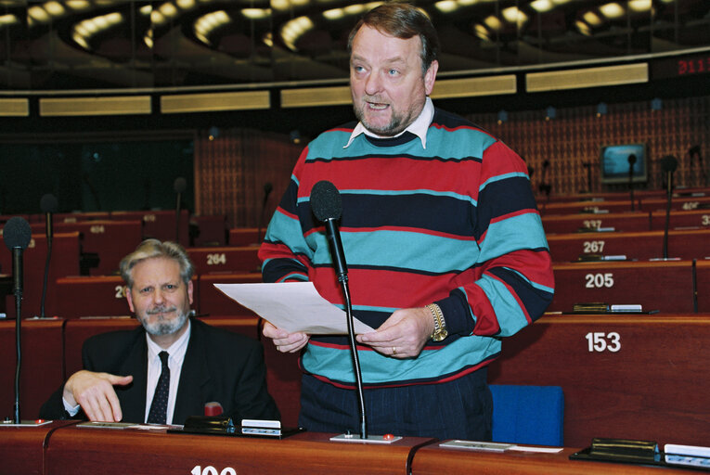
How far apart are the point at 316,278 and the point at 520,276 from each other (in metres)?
0.47

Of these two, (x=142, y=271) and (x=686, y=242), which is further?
(x=686, y=242)

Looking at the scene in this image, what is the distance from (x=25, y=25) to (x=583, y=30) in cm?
1051

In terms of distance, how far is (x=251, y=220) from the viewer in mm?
16078

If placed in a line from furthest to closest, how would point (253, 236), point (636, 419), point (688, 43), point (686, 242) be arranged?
point (688, 43)
point (253, 236)
point (686, 242)
point (636, 419)

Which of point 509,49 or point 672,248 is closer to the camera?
point 672,248

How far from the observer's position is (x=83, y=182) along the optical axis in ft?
54.4

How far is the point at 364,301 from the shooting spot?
167cm

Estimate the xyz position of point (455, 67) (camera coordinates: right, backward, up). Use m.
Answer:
(1.82, -14.25, 3.10)

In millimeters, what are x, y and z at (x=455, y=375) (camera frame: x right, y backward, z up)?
(210, -1645, -289)

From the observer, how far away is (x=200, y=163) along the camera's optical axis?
16.1 meters

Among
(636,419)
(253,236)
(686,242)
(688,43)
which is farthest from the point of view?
(688,43)

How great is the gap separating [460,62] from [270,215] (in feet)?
16.2

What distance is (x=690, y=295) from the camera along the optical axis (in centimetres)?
372

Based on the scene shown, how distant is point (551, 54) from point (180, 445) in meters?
13.6

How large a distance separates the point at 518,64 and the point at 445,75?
4.32 ft

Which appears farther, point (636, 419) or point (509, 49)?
point (509, 49)

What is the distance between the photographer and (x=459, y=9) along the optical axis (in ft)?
47.3

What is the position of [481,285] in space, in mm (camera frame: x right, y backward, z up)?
(254, -1577, -96)

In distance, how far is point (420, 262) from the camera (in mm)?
1648

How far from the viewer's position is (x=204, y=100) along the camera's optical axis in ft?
48.7

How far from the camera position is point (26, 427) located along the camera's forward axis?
1.57 metres

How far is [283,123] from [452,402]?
1345cm
